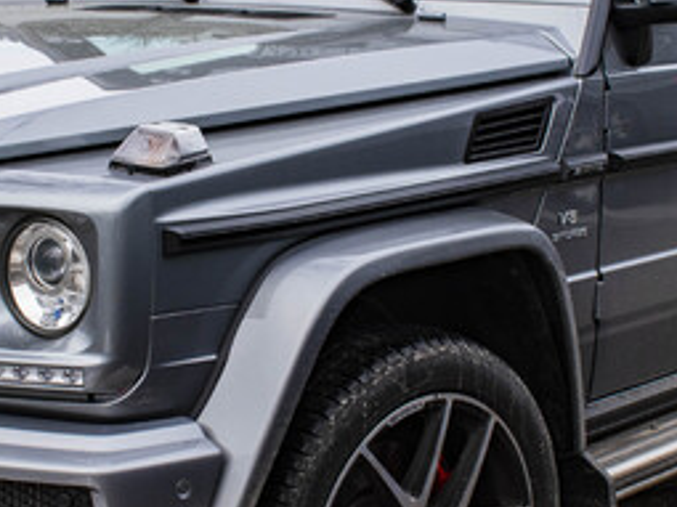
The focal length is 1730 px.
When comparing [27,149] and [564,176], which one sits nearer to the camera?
[27,149]

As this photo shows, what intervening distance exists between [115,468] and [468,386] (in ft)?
2.58

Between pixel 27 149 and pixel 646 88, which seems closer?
pixel 27 149

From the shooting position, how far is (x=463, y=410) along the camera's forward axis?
127 inches

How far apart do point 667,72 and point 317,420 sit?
1344 mm

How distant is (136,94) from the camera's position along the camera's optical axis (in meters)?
3.05

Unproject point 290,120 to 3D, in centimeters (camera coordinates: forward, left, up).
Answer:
(311, 9, 24)

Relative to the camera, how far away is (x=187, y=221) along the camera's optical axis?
276 cm

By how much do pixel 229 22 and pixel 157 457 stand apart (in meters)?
1.32

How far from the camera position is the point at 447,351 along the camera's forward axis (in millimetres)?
3141

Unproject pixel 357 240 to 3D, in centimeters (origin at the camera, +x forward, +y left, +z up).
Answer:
(300, -3, 2)

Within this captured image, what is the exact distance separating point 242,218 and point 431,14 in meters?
1.11

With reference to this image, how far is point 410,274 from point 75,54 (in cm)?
80

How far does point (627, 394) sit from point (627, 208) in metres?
0.43

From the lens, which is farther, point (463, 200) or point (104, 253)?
point (463, 200)

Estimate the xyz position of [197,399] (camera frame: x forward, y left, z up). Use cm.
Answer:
(284, 23, -24)

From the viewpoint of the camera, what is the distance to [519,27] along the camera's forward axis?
12.0 ft

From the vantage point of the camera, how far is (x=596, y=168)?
3597 mm

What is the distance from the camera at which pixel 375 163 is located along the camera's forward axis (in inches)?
122

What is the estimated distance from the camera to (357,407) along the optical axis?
2955mm

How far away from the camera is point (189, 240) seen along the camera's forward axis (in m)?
2.77
